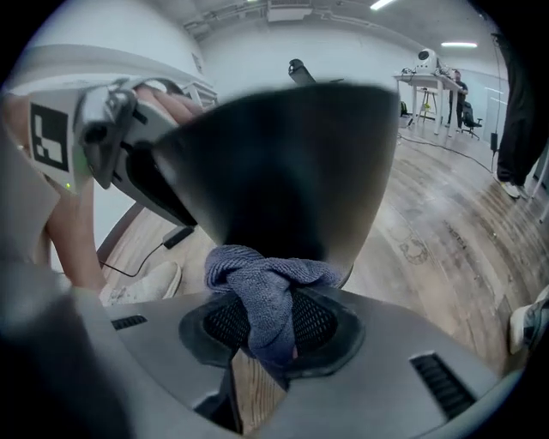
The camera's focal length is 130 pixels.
**Need depth of the blue cloth located at (265, 291) from the camera.**
0.072 m, roughly.

**Need depth of the surface at (372, 279) from the camera.**
0.182 m, roughly.

**Need depth of the surface at (165, 284) from the camera.**
0.235 m, roughly.

**Need depth of the surface at (152, 200) from the camera.**
0.096 m, roughly.

**Need depth of the surface at (164, 127) from the camera.**
0.063 m, roughly.

